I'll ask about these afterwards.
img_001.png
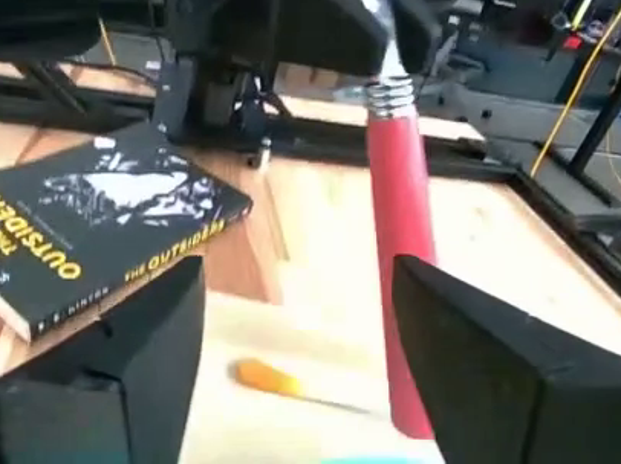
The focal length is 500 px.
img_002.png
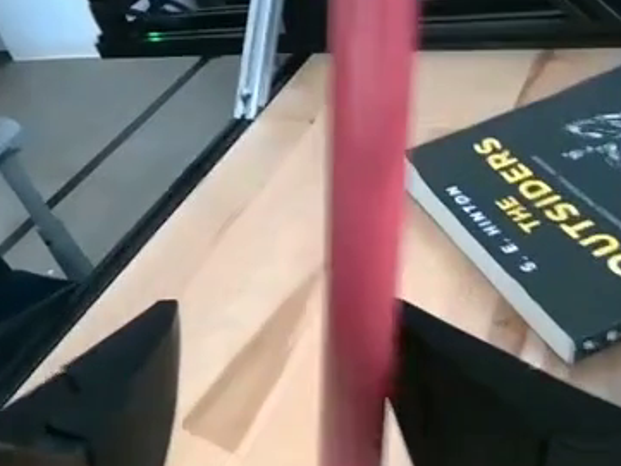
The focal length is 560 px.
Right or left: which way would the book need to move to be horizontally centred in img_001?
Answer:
right
